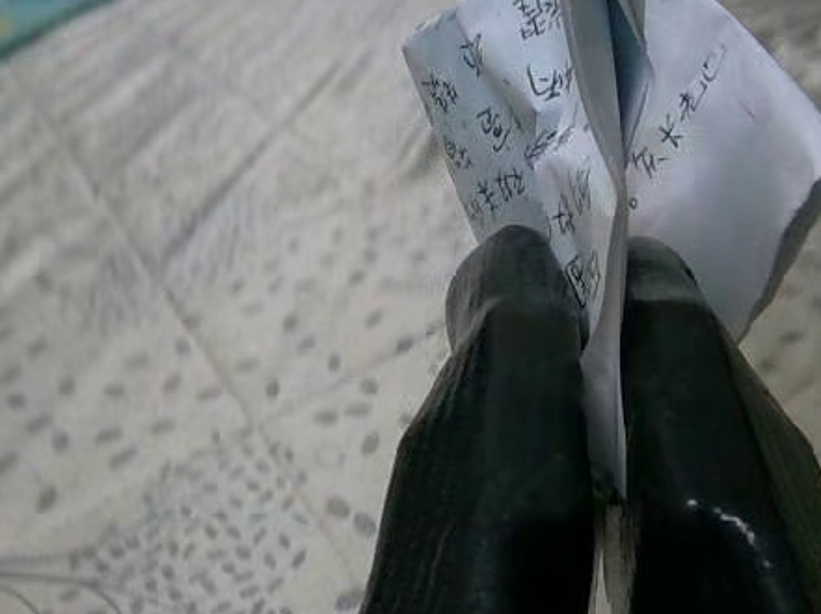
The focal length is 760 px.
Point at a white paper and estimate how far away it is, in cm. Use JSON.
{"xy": [704, 151], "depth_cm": 10.3}
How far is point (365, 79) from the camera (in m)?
0.482
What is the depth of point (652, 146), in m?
0.109
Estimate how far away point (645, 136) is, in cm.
10.9
